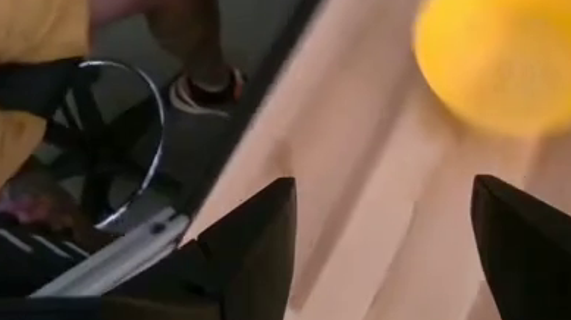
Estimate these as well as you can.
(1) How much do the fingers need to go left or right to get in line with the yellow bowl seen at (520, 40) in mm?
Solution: right: 111 mm
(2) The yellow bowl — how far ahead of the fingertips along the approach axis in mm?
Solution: 230 mm
